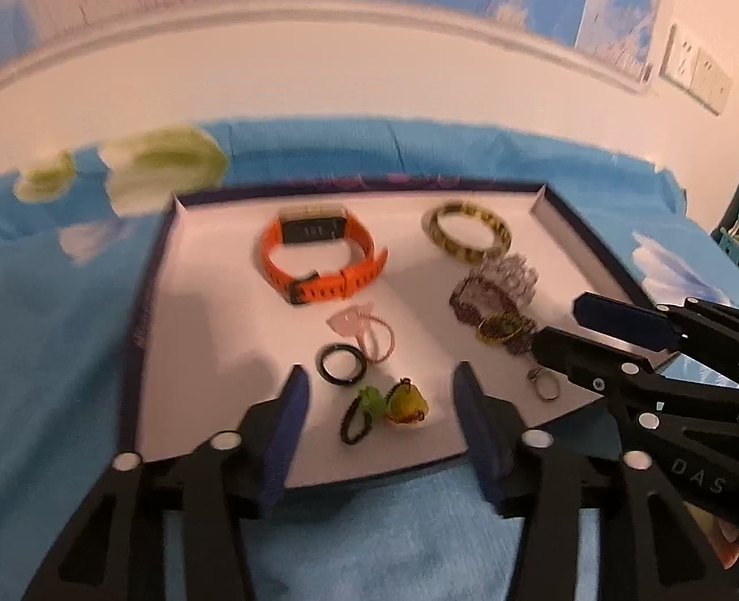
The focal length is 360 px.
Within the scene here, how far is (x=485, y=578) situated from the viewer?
10.7 centimetres

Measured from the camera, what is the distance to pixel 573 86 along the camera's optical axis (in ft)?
0.967

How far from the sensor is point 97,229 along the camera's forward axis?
0.219m

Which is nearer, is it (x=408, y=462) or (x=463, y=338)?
(x=408, y=462)

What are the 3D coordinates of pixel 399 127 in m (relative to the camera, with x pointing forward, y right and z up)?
(0.290, 0.026, 0.154)

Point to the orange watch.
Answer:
(320, 262)

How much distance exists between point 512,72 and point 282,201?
260 mm

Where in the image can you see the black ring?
[341, 364]

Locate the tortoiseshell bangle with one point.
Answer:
[467,236]

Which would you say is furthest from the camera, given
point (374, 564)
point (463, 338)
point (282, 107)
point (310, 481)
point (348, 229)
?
point (282, 107)

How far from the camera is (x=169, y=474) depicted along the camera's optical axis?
0.069 meters

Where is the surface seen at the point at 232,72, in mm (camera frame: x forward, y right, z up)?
(233, -115, 186)

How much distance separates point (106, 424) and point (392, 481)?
13.5cm

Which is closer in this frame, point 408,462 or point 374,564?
point 374,564

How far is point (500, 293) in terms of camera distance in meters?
0.204

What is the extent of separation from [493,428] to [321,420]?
0.088 metres

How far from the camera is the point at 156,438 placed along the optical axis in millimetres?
122

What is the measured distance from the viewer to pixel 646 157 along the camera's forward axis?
38.5 cm

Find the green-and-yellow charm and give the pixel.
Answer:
[395,406]

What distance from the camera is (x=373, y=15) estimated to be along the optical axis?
0.222 meters

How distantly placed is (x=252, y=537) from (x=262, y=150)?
0.273 metres

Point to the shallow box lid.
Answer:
(550, 210)
